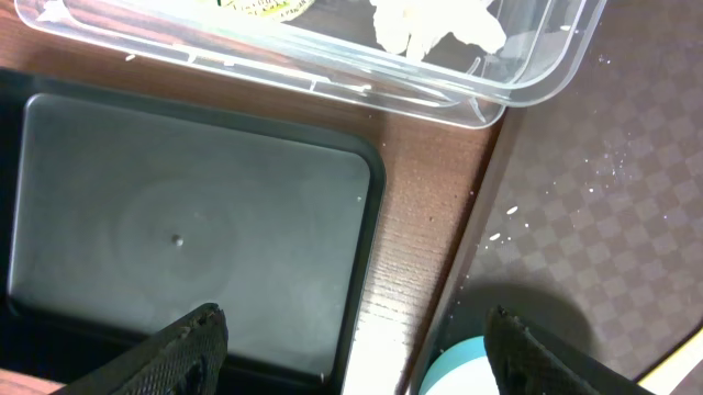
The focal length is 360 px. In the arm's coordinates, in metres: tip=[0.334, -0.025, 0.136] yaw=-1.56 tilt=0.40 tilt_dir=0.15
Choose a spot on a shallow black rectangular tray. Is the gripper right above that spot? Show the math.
Shallow black rectangular tray: at (57, 345)
Going straight down, the gripper lands at: (366, 235)
Gap right in the image ≈ -0.221 m
Gap up in the image ≈ -0.084 m
Image right, in the arm's axes = (cos(yaw), sin(yaw)) = (cos(-1.56), sin(-1.56)) = (0.011, -1.000)
Image up, in the arm's axes = (-sin(yaw), cos(yaw)) = (1.000, 0.011)
Move = gap right × image right + gap up × image up = -0.221 × (0.011, -1.000) + (-0.084) × (1.000, 0.011) = (-0.086, 0.220) m
Goal = tip + move = (0.334, -0.025) + (-0.086, 0.220) = (0.248, 0.195) m
Length of the move = √((-0.086)² + 0.220²) = 0.236 m
Lined up (within 0.02 m)? 0.236 ≥ 0.02, so no
